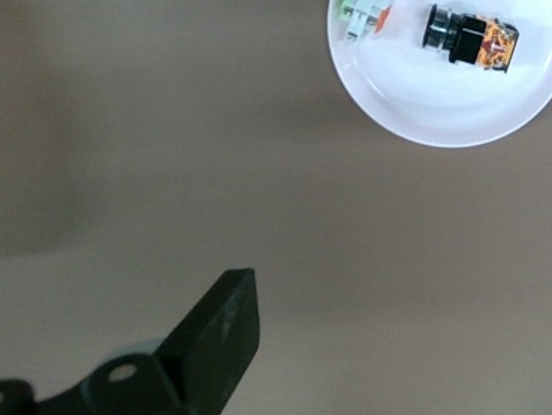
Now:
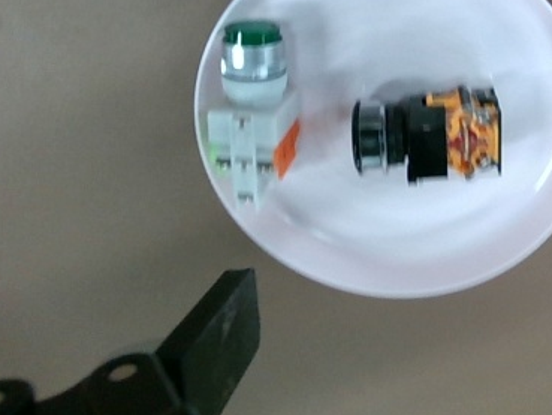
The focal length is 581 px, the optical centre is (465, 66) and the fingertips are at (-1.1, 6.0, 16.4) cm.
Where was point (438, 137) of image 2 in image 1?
[477, 39]
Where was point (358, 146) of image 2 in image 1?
[429, 28]
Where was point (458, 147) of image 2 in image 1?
[486, 48]
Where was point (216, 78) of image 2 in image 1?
out of view
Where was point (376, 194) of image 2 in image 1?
[421, 69]
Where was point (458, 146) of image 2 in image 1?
[487, 47]
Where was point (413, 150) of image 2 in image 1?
[461, 41]
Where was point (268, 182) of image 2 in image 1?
[367, 33]
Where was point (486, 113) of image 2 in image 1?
[510, 32]
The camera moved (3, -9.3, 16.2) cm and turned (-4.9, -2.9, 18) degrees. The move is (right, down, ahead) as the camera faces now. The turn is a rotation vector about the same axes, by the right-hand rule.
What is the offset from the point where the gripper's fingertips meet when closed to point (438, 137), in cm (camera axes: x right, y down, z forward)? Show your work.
Same point in image 1: (477, 39)
Lens distortion: small
Without the rotation = (477, 39) rotated by (4.9, 2.9, -18) degrees = (489, -17)
Shift in y = -17 - 137 = -154 px
Pixels from centre = -17 - 66 = -83 px
Depth = (focal length * move down - pixels from centre * move ahead) / shift = (581 * (-9.3) - (-83) * 16.2) / (-154) = (-5403.3 - (-1344.6)) / (-154) = -4058.7 / (-154) = 26.4 cm
Right of the camera = (x - centre x) * depth / focal length = (438 - 465) * 26.4 / 581 = -1.2 cm
Down from the camera = (y - centre y) * depth / focal length = (137 - 66) * 26.4 / 581 = 3.2 cm
Offset = (right, down, depth) - fingertips = (-1.2, 3.2, 26.4) - (-1.1, 6.0, 16.4) = (-0.1, -2.8, 10.0) cm
Between the fingers? no
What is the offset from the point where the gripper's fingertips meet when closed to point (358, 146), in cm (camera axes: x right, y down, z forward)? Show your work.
Same point in image 1: (429, 28)
Lens distortion: small
Without the rotation = (429, 28) rotated by (4.9, 2.9, -18) degrees = (440, -13)
Shift in y = -13 - 146 = -159 px
Pixels from centre = -13 - 66 = -79 px
Depth = (focal length * move down - pixels from centre * move ahead) / shift = (581 * (-9.3) - (-79) * 16.2) / (-159) = (-5403.3 - (-1279.8)) / (-159) = -4123.5 / (-159) = 25.9 cm
Right of the camera = (x - centre x) * depth / focal length = (358 - 465) * 25.9 / 581 = -4.8 cm
Down from the camera = (y - centre y) * depth / focal length = (146 - 66) * 25.9 / 581 = 3.6 cm
Offset = (right, down, depth) - fingertips = (-4.8, 3.6, 25.9) - (-1.1, 6.0, 16.4) = (-3.7, -2.4, 9.5) cm
Between the fingers? no
